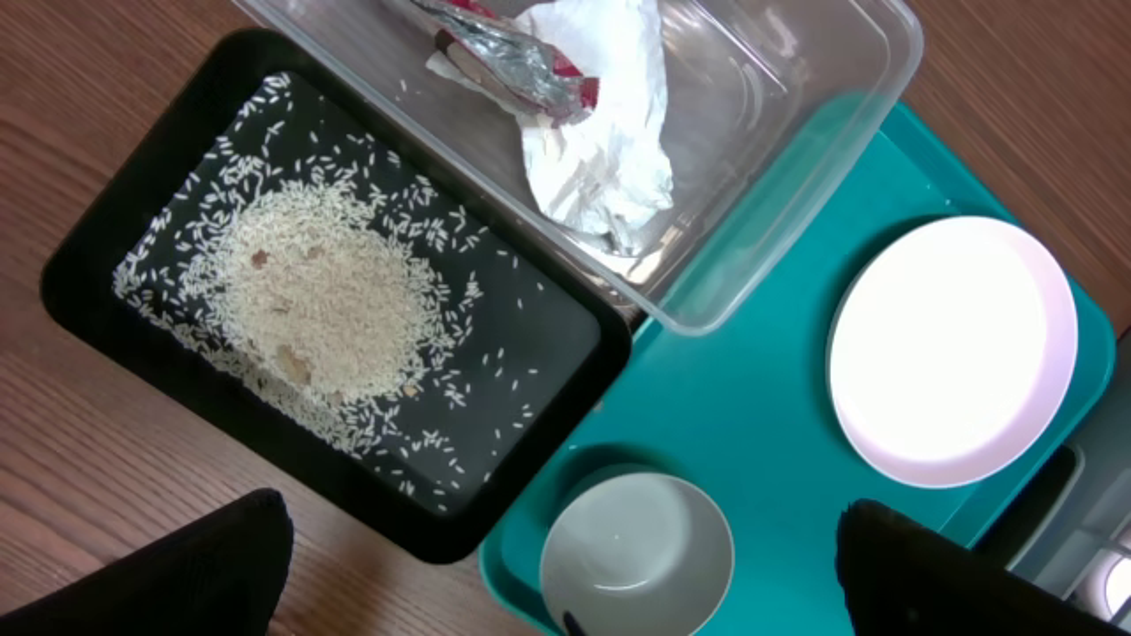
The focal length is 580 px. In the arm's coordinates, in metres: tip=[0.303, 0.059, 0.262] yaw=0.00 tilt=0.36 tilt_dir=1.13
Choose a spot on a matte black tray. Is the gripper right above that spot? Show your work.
Matte black tray: pixel (532, 327)
Where the gripper would land: (497, 318)
Offset right in the picture ≈ 0.022 m
Offset up in the picture ≈ -0.006 m
Picture right, in the arm's axes = (cos(yaw), sin(yaw)) = (cos(0.00), sin(0.00)) = (1.000, 0.000)
Picture up, in the arm's axes = (-sin(yaw), cos(yaw)) = (0.000, 1.000)
Move = offset right × picture right + offset up × picture up = 0.022 × (1.000, 0.000) + (-0.006) × (0.000, 1.000) = (0.022, -0.006) m
Goal = tip + move = (0.303, 0.059) + (0.022, -0.006) = (0.325, 0.053) m
Length of the move = √(0.022² + (-0.006)²) = 0.023 m
Lined up (within 0.02 m)? 0.023 ≥ 0.02, so no
